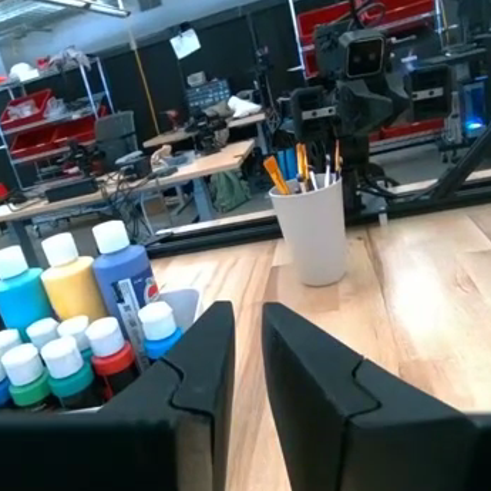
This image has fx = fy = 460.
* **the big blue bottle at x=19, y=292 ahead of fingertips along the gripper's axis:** 26.9 centimetres.
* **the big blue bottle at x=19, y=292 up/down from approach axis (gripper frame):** 12.1 centimetres down.
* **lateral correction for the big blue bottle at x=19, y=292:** Left.
